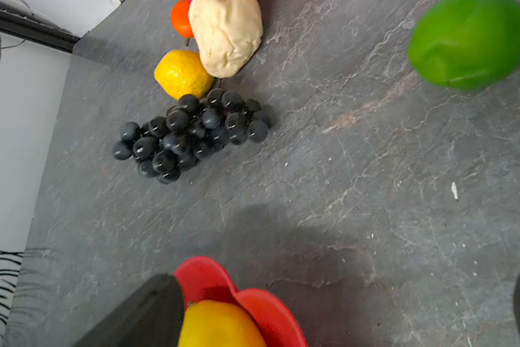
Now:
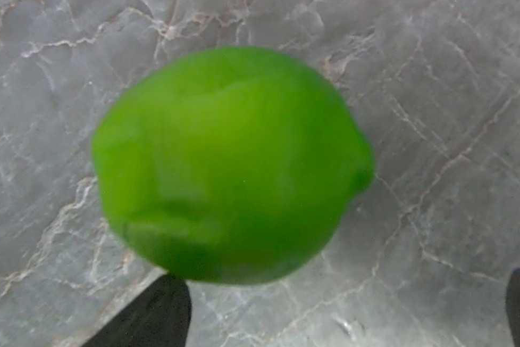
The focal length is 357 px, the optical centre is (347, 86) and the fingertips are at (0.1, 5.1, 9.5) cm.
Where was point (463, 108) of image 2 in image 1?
out of view
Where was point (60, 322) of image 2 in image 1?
[367, 95]
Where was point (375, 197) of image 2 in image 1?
out of view
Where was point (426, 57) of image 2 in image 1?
out of view
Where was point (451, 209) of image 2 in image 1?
out of view
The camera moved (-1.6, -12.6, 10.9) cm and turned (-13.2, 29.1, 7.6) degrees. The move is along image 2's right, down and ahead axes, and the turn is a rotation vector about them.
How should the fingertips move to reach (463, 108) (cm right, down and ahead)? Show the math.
In image 1: out of view, so can't triangulate
Estimated depth ≈ 10.9 cm
Right of the camera = (x − centre x) × depth / focal length = (463 − 347) × 10.9 / 357 = 3.5 cm
Down from the camera = (y − centre y) × depth / focal length = (108 − 86) × 10.9 / 357 = 0.7 cm
From the fingertips = (right, down, depth) − fingertips = (3.5, 0.7, 10.9) − (0.1, 5.1, 9.5) = (3.4, -4.4, 1.4) cm
Would closing now pinch that exact spot? no
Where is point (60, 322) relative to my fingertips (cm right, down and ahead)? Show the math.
In image 1: (367, 95)
Lens distortion: small
With the camera's turn undone = (367, 95) rotated by (13.2, -29.1, -7.6) degrees = (167, 17)
Shift in y = 17 − 322 = -305 px
Pixels from centre = 17 − 86 = -69 px
Depth = (focal length × move down − pixels from centre × move ahead) / shift = (357 × (-12.6) − (-69) × 10.9) / (-305) = (-4498.2 − (-752.1)) / (-305) = -3746.1 / (-305) = 12.3 cm
Right of the camera ≈ -9.9 cm
Down from the camera ≈ 7.6 cm
From the fingertips = (right, down, depth) − fingertips = (-9.9, 7.6, 12.3) − (0.1, 5.1, 9.5) = (-10.0, 2.5, 2.8) cm
Would closing now pinch that exact spot? no
